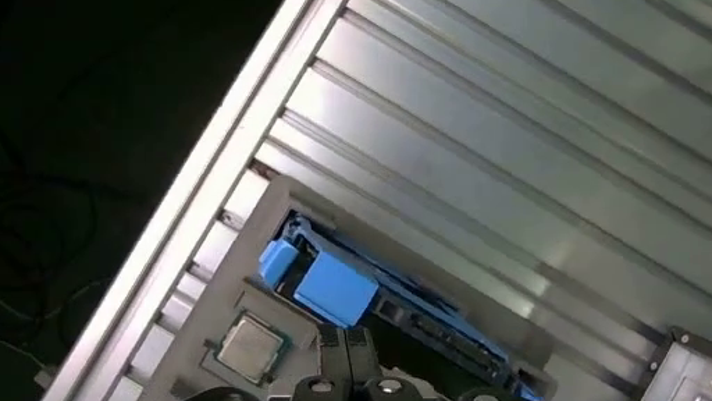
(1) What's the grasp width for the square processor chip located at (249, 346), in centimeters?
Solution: 4cm
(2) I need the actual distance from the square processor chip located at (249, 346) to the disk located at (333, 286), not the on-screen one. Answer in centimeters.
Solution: 16cm
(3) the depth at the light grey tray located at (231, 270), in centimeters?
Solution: 36cm
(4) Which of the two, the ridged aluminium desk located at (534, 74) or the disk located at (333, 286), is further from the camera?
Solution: the ridged aluminium desk
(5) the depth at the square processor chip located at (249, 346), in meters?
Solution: 0.34m
